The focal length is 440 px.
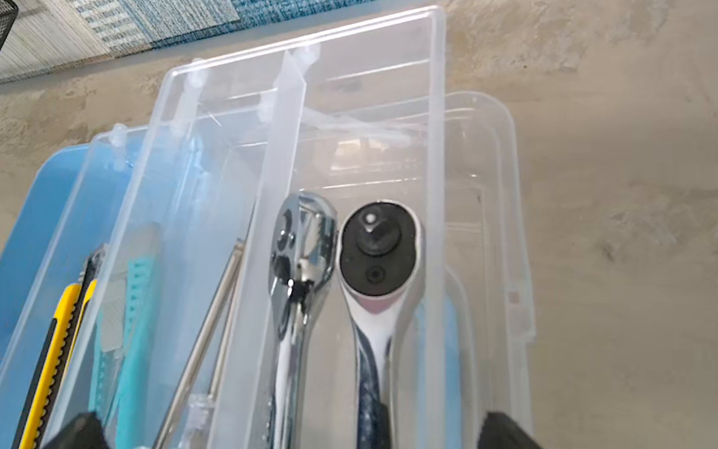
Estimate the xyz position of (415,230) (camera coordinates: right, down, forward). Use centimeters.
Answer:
(1.5, 0.1, 13.1)

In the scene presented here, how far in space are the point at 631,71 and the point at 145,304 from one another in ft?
0.93

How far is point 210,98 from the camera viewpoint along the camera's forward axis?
18.9 centimetres

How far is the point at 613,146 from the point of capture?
9.96 inches

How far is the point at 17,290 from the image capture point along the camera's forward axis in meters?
0.28

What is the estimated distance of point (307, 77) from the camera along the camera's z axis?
6.99 inches

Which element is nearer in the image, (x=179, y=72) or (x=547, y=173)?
(x=179, y=72)

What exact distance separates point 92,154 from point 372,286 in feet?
0.67

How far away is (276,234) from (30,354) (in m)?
0.16

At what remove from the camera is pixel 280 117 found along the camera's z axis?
176 millimetres

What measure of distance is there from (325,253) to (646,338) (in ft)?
0.52

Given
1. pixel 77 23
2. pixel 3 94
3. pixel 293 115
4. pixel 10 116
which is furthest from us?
pixel 3 94

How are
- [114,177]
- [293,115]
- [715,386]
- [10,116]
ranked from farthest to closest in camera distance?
[10,116]
[114,177]
[715,386]
[293,115]

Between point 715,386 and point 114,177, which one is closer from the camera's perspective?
point 715,386

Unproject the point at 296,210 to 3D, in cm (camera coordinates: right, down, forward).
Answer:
(-2.2, -0.5, 14.3)

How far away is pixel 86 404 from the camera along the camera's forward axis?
18.4 cm

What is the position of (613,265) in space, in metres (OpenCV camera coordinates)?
(0.117, 0.017, 0.230)

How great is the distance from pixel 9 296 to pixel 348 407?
285 millimetres

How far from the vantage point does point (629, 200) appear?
0.24m

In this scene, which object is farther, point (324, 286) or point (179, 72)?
point (179, 72)

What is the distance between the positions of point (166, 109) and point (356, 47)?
89mm

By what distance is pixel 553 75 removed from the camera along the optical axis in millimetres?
281

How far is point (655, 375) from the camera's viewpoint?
209 mm
